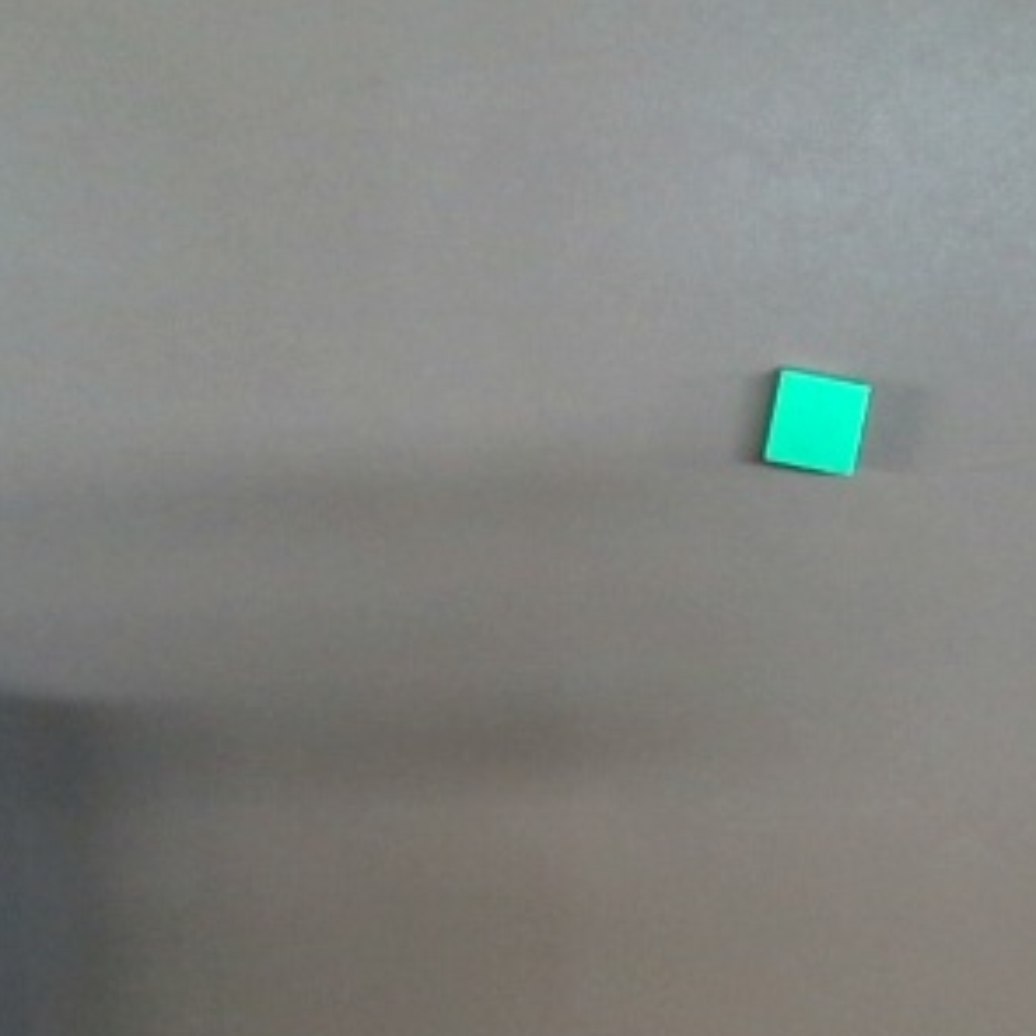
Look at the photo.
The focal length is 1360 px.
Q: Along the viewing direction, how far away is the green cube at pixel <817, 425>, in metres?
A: 0.524 metres.
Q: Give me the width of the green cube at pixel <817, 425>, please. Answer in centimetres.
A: 3.4 centimetres.
